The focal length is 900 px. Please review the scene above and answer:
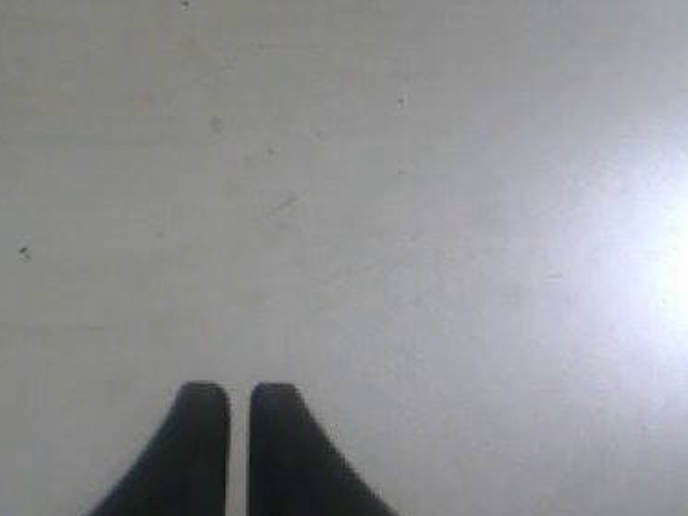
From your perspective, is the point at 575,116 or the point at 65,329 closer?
the point at 65,329

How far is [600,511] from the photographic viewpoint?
0.279 meters

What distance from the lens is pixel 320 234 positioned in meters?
0.240

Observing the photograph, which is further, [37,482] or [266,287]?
[266,287]

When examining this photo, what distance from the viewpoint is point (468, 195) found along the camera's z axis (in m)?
0.285

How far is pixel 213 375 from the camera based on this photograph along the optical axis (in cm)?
20.5

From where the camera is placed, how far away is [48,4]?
0.205 m

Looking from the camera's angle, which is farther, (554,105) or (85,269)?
(554,105)

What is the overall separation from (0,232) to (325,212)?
3.60 inches

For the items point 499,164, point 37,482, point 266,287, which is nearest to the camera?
point 37,482

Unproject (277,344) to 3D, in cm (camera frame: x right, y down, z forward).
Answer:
(-1.6, 2.1, 21.9)

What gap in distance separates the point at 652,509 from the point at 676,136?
16.4cm

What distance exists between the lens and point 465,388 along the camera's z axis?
0.842 ft

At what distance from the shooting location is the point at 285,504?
0.281ft

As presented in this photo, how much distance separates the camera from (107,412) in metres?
0.185

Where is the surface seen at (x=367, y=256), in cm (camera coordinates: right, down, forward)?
(0.6, -0.1, 24.9)

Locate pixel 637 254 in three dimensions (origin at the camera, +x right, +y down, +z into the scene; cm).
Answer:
(10.5, -0.1, 33.8)

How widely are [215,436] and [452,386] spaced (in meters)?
0.159

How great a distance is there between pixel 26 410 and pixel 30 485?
14 mm

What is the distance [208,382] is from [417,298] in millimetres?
76

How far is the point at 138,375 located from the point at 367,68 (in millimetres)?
127

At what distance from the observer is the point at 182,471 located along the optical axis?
0.090 metres

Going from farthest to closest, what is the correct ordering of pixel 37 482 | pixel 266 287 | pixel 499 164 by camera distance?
pixel 499 164, pixel 266 287, pixel 37 482
